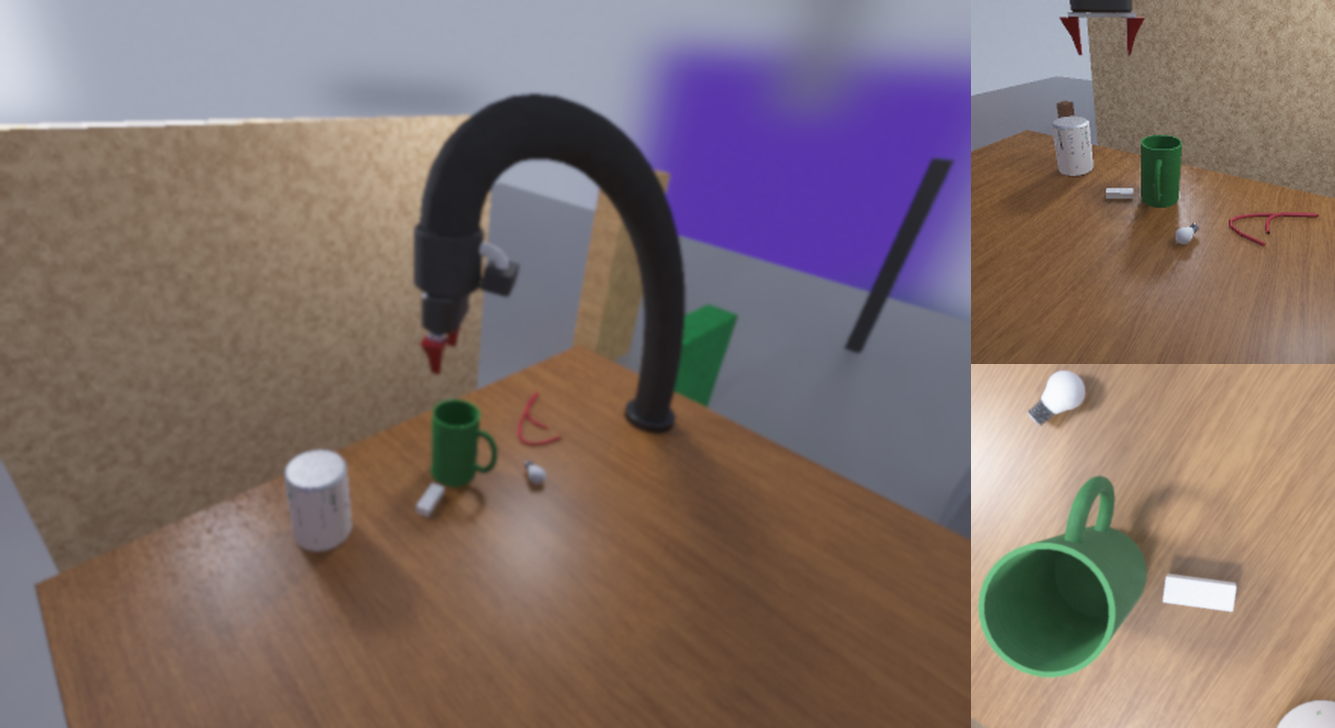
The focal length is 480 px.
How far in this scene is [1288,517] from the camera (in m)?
0.338

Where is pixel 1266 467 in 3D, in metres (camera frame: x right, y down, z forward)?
(0.081, -0.056, 0.336)

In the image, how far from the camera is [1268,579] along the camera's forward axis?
1.131 ft

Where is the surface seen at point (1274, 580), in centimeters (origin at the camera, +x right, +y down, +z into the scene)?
(8.9, 2.6, 34.4)

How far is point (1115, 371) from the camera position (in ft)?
1.122

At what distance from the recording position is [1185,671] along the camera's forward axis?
36.1 cm

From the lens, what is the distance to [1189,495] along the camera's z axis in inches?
13.59

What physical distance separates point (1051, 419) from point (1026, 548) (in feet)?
0.453

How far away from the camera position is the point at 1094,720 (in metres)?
0.375

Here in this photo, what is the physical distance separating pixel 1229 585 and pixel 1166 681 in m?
0.090

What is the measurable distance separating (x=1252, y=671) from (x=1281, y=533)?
0.106m

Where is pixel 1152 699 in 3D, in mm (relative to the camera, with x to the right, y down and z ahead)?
(0, 118, 367)

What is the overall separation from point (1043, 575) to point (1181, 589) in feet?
0.315

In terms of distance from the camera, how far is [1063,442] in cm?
35.3

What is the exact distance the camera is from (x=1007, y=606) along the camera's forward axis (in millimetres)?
281

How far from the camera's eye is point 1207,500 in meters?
0.344
